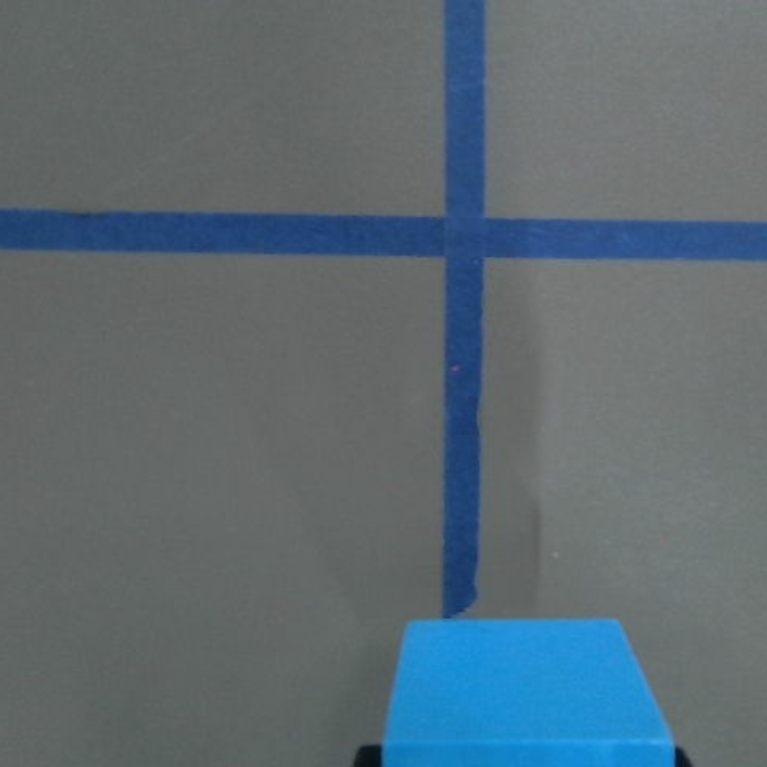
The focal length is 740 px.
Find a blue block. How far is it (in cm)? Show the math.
Location: (492, 694)
Edge pixels: (393, 693), (651, 693)
Apparent span = 651 - 393 = 258 px
Actual span ≈ 4.7 cm
Distance = focal length × actual span / apparent span = 740 × 4.7 / 258 = 13.5 cm
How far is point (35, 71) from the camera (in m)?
0.178
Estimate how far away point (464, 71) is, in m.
0.182
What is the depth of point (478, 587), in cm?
20.6
